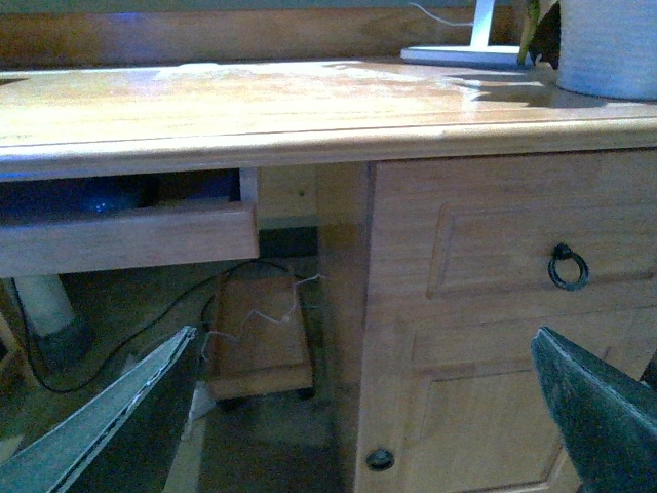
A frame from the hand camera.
fingertips to the dim tray at (124,239) = 29.7 centimeters
